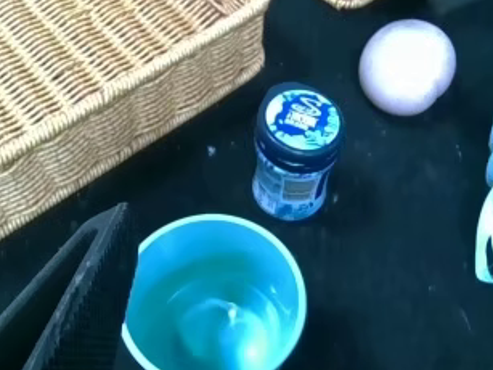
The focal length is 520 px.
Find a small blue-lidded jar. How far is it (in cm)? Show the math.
Location: (301, 123)
Edge pixels: (255, 142), (334, 163)
Size in the image = sqrt((334 - 255)^2 + (163 - 142)^2) = 82 px
Real size: about 4.5 cm
Distance = focal length * real size / size in the image = 520 * 4.5 / 82 = 28.5 cm
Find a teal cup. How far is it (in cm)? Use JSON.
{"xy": [215, 319], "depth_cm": 30.4}
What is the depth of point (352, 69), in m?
0.401
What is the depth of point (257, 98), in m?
0.382
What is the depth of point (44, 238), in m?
0.323
